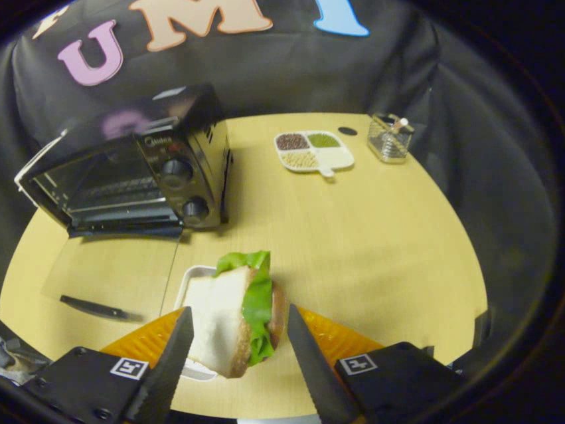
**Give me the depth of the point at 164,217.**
about 0.296 metres

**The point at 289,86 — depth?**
about 0.557 metres

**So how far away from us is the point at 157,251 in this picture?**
about 0.293 metres

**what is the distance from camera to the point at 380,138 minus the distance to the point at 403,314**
about 0.206 metres

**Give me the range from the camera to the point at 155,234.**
about 0.284 metres

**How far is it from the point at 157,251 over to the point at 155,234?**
about 0.033 metres

